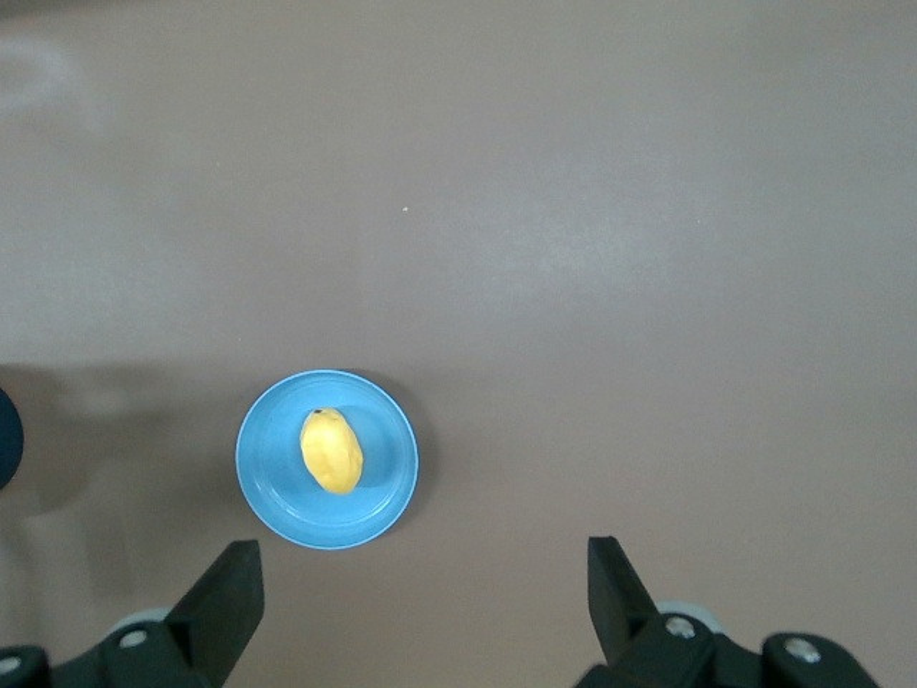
Which object would measure longer with a ruler, the oval yellow potato or the blue plate @ column 320, row 519?
Answer:
blue plate
Assuming the camera doesn't move, which way should the blue plate @ column 320, row 519 be pushed sideways so it sits in the horizontal centre of the image?
Answer:
right
In camera-relative terms, what left/right, up/down and forward/back movement carries the oval yellow potato @ column 333, row 455 to the position of the blue plate @ column 320, row 519? I need it in cm. Round it. Count right and up and forward as positive.
Answer:
(-3, -8, +6)
